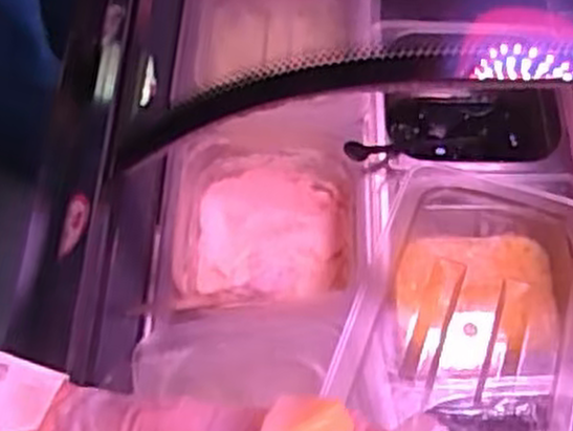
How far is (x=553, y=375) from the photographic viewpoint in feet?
1.869

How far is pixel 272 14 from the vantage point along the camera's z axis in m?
0.758

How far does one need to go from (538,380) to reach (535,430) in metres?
0.035

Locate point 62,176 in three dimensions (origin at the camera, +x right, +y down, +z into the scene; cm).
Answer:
(-36.1, -6.8, 147.6)

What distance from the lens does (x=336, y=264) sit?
2.324 ft

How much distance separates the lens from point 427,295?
2.248 ft

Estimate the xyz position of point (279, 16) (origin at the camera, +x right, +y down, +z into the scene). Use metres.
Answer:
(-0.005, -0.180, 0.759)

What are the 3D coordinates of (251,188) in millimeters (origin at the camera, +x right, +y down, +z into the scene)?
(-27, -24, 735)

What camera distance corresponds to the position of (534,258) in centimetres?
70.3

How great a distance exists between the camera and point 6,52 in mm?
1242

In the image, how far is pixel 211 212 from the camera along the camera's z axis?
71.6cm

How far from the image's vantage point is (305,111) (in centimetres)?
68.5

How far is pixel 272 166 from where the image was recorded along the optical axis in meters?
0.713
